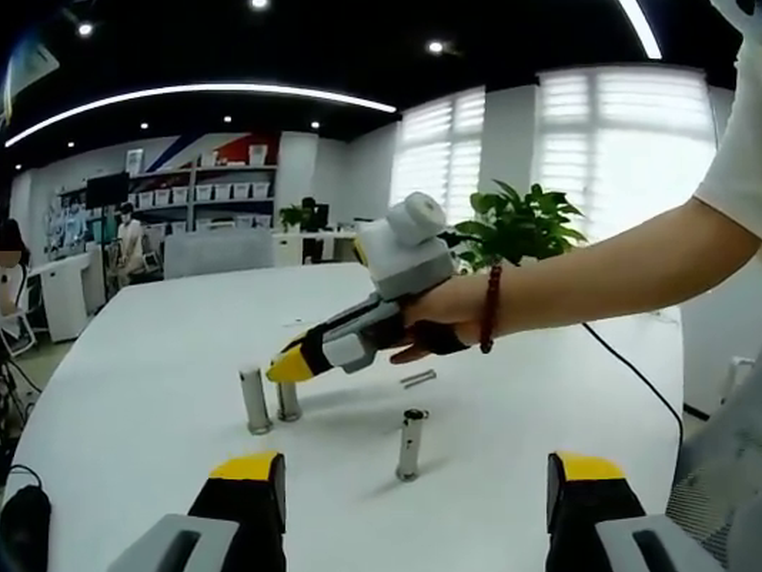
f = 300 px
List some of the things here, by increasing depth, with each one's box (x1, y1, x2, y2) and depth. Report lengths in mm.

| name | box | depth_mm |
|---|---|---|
| silver metal cylinder | [395, 409, 428, 482] | 212 |
| silver metal cylinder | [240, 367, 273, 435] | 240 |
| silver metal cylinder | [277, 382, 303, 422] | 265 |
| green potted plant | [445, 181, 586, 272] | 807 |
| gray mesh chair | [164, 228, 274, 280] | 864 |
| white window blind | [391, 88, 485, 224] | 3430 |
| white storage bin | [195, 185, 213, 201] | 3659 |
| white storage bin | [248, 144, 268, 167] | 4039 |
| white storage bin | [233, 183, 251, 200] | 4059 |

